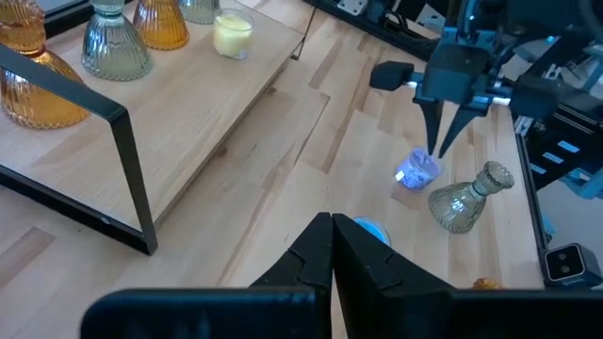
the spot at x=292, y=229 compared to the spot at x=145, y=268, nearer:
The spot at x=145, y=268.
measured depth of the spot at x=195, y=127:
321 millimetres.
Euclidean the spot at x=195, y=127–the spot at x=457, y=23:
294 millimetres.
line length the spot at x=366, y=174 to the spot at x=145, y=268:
288 millimetres.
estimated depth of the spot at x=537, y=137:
753 millimetres.
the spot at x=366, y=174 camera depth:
425 millimetres.
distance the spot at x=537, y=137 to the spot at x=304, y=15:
641 millimetres.
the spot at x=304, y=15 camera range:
645 millimetres.
